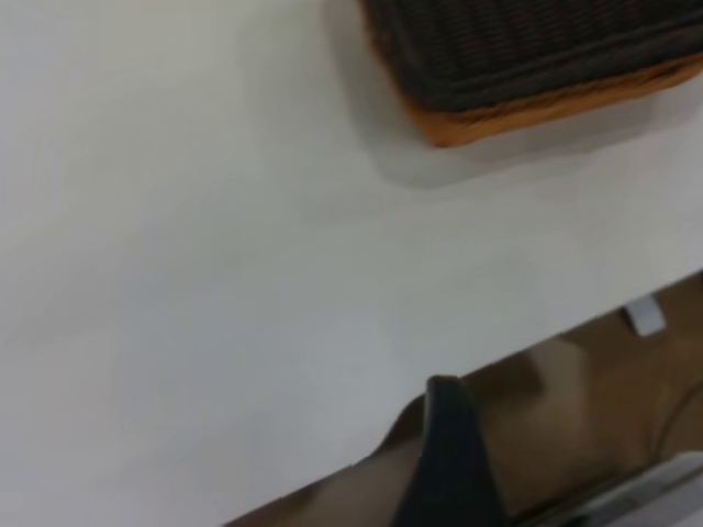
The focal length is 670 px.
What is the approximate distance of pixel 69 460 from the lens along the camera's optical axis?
472 mm

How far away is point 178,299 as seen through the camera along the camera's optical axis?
51.2cm

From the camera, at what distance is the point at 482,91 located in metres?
0.45

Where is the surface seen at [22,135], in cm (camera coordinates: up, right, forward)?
(10.9, -26.9, 54.5)

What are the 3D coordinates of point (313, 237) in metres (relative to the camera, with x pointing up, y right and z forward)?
(0.027, -0.036, 0.535)

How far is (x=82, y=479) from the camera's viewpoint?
0.47 m

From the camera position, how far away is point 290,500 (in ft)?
1.55

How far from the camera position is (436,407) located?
0.11 meters

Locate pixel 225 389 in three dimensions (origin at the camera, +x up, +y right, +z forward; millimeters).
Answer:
(-86, -98, 494)

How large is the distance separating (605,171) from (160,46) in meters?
0.39

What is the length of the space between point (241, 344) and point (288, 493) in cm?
11.3

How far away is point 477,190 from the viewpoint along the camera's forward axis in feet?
1.83

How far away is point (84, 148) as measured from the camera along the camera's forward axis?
545 mm

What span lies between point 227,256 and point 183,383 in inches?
4.04

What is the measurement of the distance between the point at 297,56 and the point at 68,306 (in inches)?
11.00

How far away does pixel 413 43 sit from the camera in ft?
1.54

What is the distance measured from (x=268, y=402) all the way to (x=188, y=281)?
11.2 cm

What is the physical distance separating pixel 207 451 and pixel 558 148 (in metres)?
0.38
